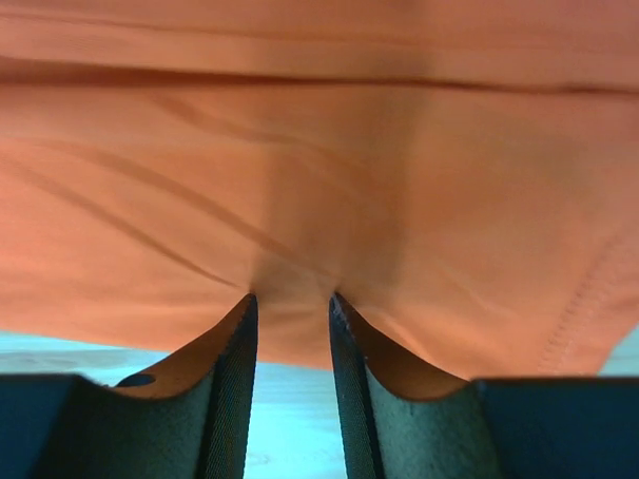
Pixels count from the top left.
Question: If we only count the gripper's forward direction, how far is the orange cloth at (443, 174) from the fingertips (m)? Leave out the unit.
Answer: 0.014

Question: For this frame, decide whether the end effector is aligned with the orange cloth at (443, 174) to within 0.04 m.
Answer: no

